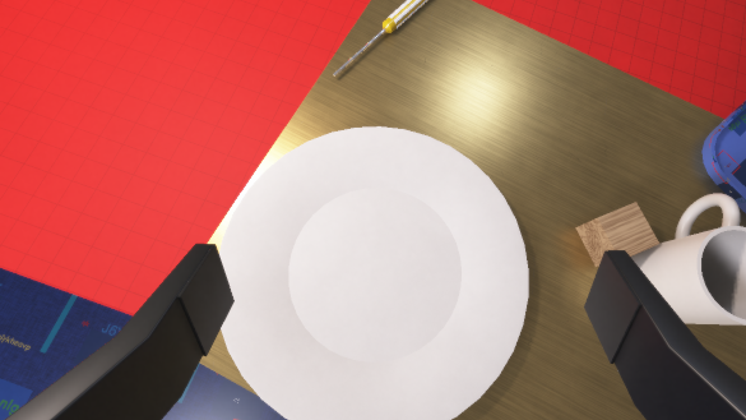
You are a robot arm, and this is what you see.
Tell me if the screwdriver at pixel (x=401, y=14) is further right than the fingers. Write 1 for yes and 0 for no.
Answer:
0
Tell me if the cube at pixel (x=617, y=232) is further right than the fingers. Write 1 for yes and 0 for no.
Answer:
1
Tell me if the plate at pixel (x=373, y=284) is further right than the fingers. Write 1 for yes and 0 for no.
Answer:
0
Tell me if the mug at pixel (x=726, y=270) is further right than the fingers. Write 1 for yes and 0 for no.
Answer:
1
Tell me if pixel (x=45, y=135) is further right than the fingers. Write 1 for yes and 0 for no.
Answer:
0
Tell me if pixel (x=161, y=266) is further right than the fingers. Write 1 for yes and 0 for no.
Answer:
0
